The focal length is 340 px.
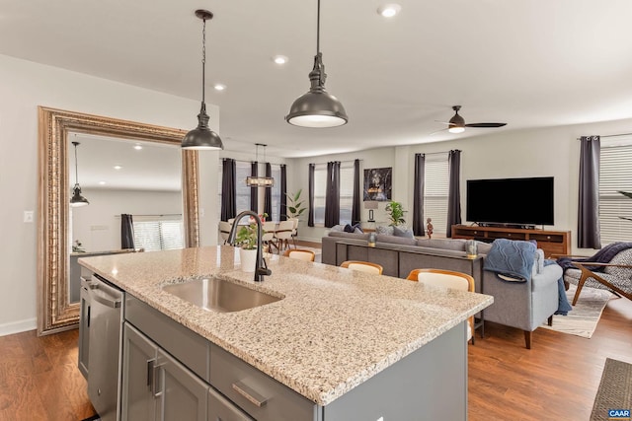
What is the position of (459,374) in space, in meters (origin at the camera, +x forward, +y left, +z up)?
(1.38, -0.58, -0.66)

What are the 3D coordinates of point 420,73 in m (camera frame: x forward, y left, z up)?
(3.69, -1.13, 1.48)

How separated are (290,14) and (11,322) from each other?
12.6ft

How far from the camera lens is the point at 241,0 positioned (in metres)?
2.36

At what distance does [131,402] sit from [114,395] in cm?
23

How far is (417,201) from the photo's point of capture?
26.6ft

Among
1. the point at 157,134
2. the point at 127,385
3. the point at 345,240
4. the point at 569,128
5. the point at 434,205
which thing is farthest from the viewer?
the point at 434,205

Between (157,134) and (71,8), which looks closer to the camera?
(71,8)

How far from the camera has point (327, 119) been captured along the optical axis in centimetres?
184

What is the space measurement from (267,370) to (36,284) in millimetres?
3707

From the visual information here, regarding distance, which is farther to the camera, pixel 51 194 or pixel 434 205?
pixel 434 205

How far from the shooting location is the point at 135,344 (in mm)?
1612

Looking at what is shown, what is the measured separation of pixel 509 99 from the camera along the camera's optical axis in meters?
4.55

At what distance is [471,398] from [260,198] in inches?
335

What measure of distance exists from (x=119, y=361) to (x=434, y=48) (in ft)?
11.0

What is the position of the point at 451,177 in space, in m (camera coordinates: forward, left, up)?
(7.59, -3.02, 0.72)

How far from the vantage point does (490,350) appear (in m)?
3.05

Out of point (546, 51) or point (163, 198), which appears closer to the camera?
point (546, 51)

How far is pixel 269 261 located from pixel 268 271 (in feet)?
1.99

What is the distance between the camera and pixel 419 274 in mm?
2268

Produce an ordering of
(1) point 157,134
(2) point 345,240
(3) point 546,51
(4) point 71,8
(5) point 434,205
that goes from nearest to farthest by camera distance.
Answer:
(4) point 71,8
(3) point 546,51
(1) point 157,134
(2) point 345,240
(5) point 434,205

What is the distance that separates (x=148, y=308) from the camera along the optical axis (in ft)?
5.01

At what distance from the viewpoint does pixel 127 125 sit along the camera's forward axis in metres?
3.92
